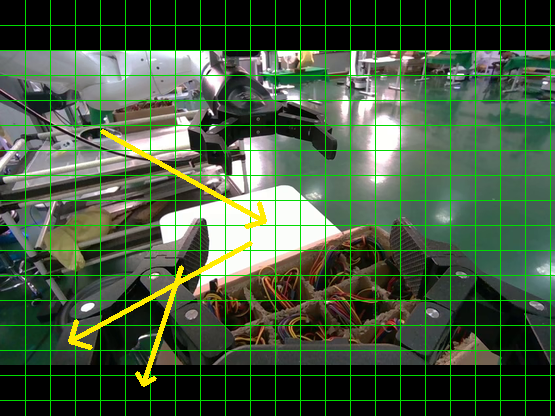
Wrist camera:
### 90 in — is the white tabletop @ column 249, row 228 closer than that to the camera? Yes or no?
yes

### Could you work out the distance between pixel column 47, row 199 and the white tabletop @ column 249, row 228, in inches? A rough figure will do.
Just about 36 in.

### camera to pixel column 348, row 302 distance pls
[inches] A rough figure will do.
I'd say 17 in.

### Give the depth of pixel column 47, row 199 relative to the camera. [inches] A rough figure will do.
The depth is 47 in.

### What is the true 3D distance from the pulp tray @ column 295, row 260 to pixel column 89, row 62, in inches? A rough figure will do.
About 19 in.

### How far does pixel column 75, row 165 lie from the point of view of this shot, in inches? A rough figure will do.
Close to 47 in.

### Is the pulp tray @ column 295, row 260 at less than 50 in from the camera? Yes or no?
yes

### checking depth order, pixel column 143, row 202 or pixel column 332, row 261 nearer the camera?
Pixel column 332, row 261, I think.

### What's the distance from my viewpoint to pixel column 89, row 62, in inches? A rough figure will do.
It's about 18 in away.

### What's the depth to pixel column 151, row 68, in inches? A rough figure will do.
Roughly 20 in.

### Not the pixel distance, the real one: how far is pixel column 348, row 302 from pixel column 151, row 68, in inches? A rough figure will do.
20 in

